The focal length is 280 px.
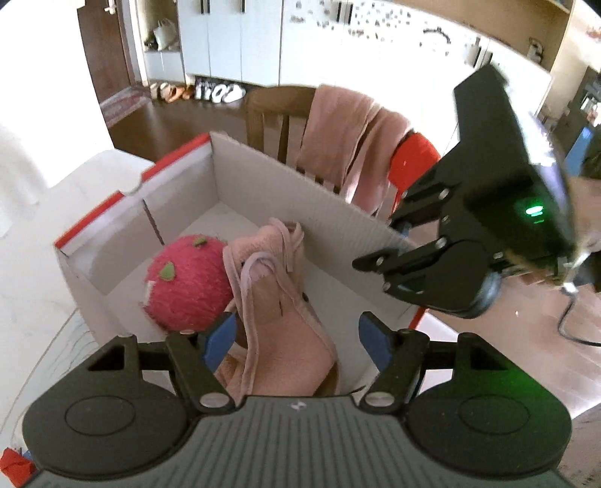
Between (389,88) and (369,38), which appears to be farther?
(389,88)

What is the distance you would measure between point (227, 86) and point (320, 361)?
2303 mm

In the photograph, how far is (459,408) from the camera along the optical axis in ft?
0.164

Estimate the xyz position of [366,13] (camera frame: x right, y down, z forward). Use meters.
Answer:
(0.375, -1.299, 1.100)

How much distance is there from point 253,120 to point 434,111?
1.286 m

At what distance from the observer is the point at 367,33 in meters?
1.196

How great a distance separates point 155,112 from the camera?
1928mm

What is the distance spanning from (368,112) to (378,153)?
0.286 feet

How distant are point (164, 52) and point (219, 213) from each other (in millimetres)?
2580

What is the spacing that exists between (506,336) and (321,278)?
50.57 inches

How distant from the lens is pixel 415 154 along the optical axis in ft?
1.538

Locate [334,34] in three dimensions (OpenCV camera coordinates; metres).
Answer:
(0.213, -1.263, 1.283)

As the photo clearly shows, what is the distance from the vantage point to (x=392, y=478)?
0.035 m

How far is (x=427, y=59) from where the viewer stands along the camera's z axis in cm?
114.9

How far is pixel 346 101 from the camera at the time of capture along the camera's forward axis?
507 mm

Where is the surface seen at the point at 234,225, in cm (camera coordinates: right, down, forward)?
(-7.9, -3.1, 34.1)

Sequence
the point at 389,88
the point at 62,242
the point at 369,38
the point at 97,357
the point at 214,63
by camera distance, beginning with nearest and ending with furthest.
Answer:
the point at 97,357 → the point at 62,242 → the point at 369,38 → the point at 389,88 → the point at 214,63

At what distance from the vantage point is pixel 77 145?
2.875 ft

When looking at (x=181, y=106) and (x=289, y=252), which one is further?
(x=181, y=106)

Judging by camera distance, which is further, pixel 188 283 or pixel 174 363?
pixel 188 283

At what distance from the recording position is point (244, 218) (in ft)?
1.135

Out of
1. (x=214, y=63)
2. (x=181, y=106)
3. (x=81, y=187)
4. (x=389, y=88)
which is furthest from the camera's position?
(x=181, y=106)

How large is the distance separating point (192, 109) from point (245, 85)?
1.537 feet
